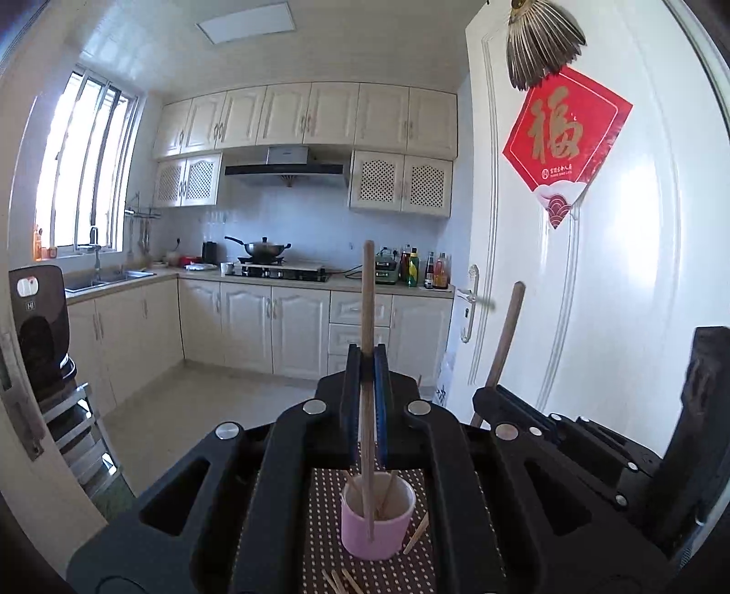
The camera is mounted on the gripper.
Question: Tell me how far it is between the spot at pixel (256, 284) and the spot at pixel (307, 284). I need it in feet.
Answer: 1.2 feet

Question: The spot at pixel (409, 208) is less than 3.5 feet from camera, true?
Answer: no

Question: Depth comparison between the spot at pixel (287, 228) and the spot at pixel (288, 134): which is farther?
Answer: the spot at pixel (287, 228)

Question: depth of the spot at pixel (307, 284)
I need it in feet.
Answer: 6.0 feet

Question: what is distance of the spot at pixel (207, 300) to the camera
I need it in feet.
Answer: 6.0 feet

